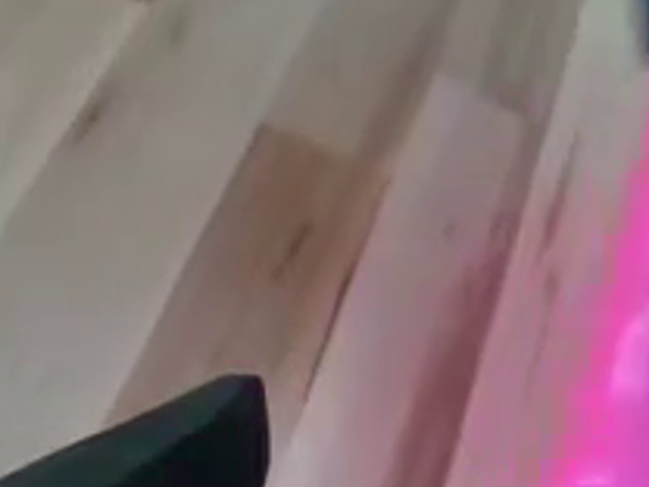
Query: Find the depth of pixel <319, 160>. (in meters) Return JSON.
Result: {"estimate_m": 0.319}
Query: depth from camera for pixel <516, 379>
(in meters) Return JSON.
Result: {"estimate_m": 0.303}
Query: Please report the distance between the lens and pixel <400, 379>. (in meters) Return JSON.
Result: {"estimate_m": 0.292}
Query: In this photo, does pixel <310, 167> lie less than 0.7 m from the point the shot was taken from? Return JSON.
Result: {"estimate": true}
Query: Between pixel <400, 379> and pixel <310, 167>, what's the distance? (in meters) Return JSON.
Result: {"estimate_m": 0.071}
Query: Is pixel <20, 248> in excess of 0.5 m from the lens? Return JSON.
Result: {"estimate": false}
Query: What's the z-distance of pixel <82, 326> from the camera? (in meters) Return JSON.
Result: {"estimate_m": 0.277}
